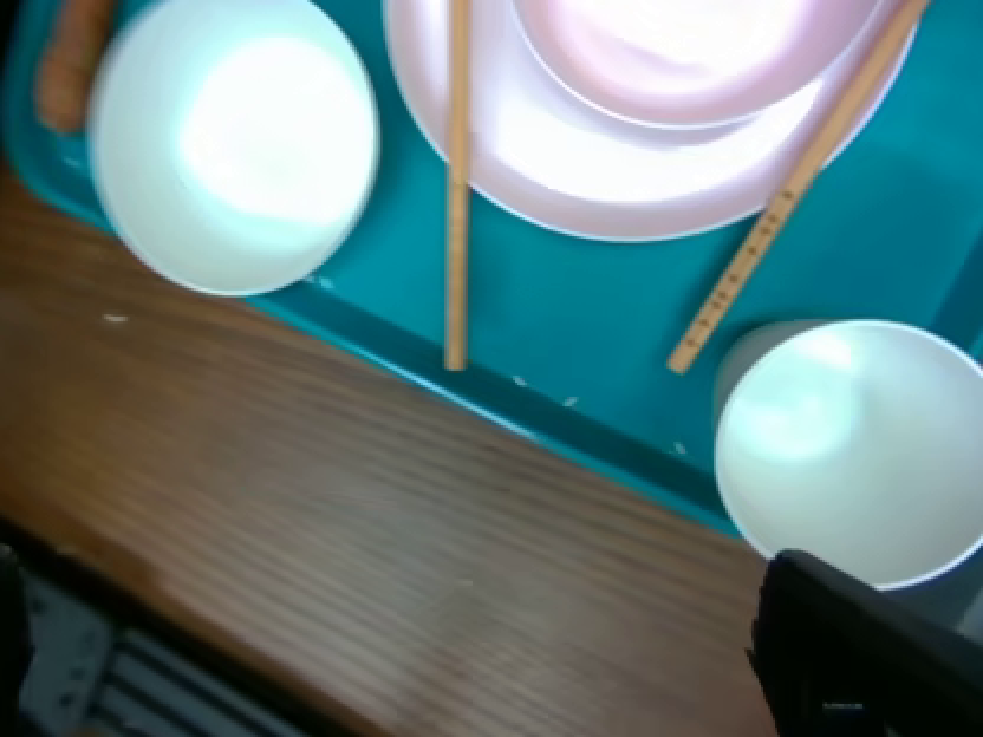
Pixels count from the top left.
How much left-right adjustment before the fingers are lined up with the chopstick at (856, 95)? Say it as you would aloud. Fifteen centimetres to the right
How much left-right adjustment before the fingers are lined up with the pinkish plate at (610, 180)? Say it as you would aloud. Eight centimetres to the right
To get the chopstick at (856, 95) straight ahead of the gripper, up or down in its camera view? Up
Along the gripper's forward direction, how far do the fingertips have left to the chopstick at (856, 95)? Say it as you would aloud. Nineteen centimetres
